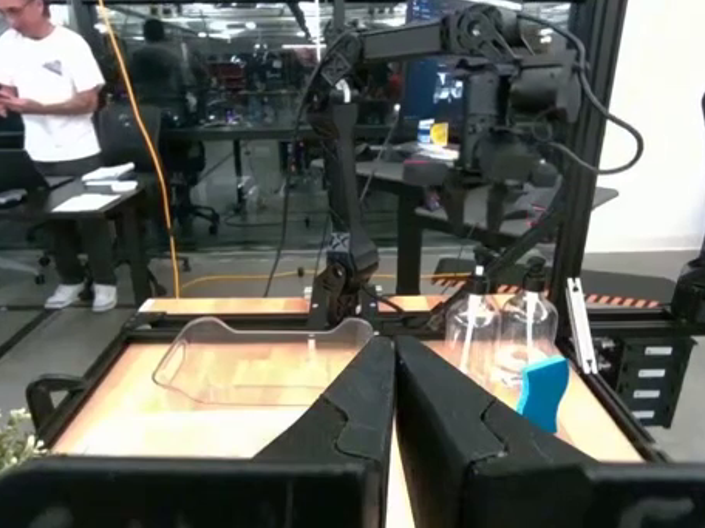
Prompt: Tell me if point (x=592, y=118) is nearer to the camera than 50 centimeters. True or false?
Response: False

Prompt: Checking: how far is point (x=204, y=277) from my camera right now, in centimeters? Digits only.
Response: 297.9

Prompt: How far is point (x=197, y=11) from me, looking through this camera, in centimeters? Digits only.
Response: 316.0

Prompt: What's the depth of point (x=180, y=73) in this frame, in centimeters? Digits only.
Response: 327.4

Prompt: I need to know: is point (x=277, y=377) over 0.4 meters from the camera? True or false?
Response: True

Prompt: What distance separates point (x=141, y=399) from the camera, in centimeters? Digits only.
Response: 68.9

